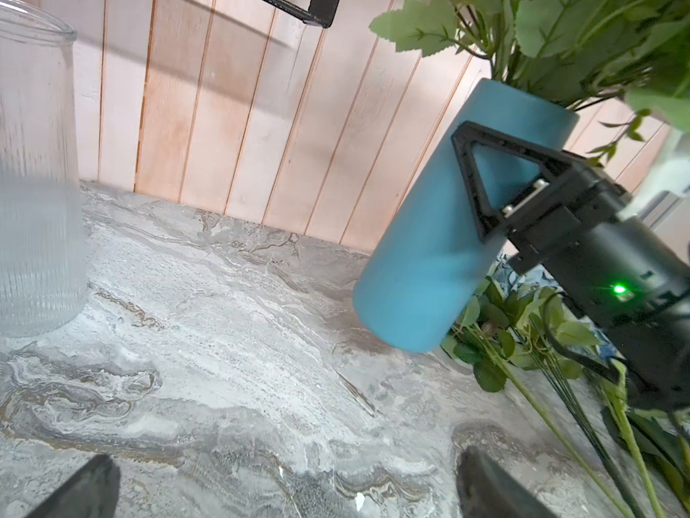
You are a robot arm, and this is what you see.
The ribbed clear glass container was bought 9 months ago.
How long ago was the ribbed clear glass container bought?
9 months ago

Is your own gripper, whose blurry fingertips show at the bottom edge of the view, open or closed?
It is open, with its fingertips spread apart.

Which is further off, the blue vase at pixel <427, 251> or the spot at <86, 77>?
spot at <86, 77>

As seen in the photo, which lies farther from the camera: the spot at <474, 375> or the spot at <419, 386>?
spot at <474, 375>

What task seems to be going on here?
Handling vases and arranging greenery

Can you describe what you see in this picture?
A black robot gripper on the right holds a tilted blue vase with green leaves over a grey marbled surface, with a ribbed clear glass container on the left, loose stems on the right and pale wooden panelling behind.

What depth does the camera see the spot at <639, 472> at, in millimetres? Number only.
425

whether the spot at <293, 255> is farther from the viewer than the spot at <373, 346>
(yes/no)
Yes.

